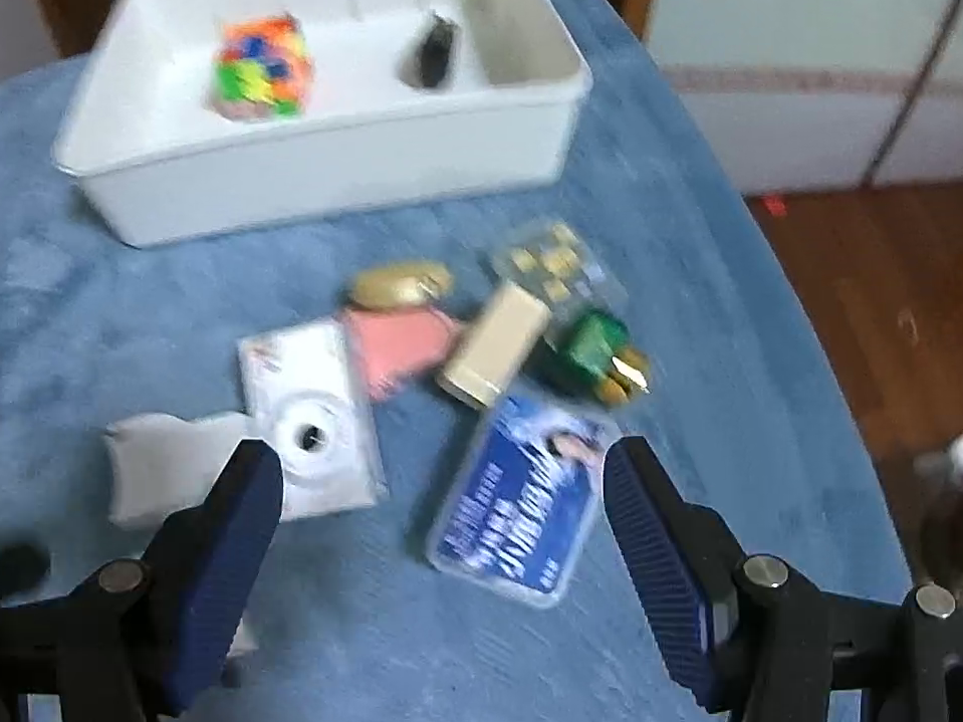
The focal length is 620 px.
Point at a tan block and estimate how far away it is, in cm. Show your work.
Position in the image: (497, 353)
Opposite edges: (459, 400), (529, 292)
Span in pixels = sqrt((529 - 459)^2 + (400 - 292)^2) = 129 px
Real span ≈ 5.8 cm
Distance = focal length * real span / span in pixels = 620 * 5.8 / 129 = 27.9 cm
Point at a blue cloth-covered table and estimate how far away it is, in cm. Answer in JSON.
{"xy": [35, 343], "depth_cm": 32.1}
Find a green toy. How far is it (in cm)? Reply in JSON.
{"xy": [592, 348], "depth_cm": 27.6}
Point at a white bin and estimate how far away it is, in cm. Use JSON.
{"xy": [326, 173], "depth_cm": 33.5}
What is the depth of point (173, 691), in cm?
5.8
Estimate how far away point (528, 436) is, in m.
0.256
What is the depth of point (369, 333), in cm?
30.3
